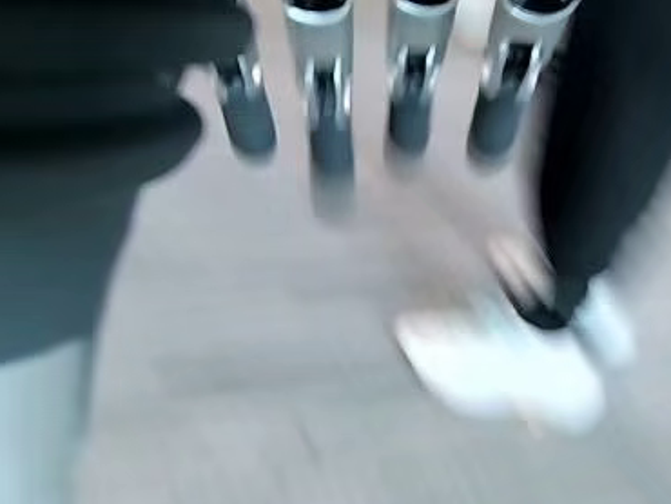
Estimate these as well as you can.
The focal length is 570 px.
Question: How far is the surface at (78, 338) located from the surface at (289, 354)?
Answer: 67.5 cm

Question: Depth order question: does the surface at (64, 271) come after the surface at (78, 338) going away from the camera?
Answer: nope

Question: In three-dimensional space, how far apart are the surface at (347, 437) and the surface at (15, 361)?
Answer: 60.3 cm

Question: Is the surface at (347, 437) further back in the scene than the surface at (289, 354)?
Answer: nope

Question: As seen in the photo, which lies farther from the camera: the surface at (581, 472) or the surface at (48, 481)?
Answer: the surface at (581, 472)

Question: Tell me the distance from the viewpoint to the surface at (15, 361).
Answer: 11.8 cm

